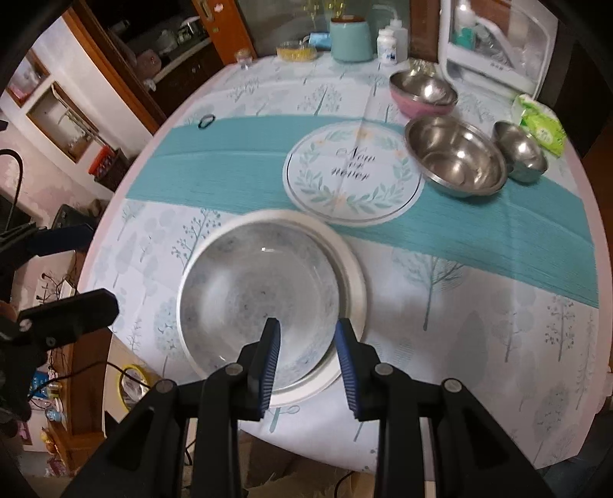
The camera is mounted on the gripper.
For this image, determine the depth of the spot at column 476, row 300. 211 millimeters
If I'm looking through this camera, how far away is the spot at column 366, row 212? 274 millimeters
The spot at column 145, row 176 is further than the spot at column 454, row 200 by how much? 157 millimeters
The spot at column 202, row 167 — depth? 366 millimeters
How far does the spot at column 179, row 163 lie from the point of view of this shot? 391 millimeters
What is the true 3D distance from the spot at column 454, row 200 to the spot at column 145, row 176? 595 millimeters
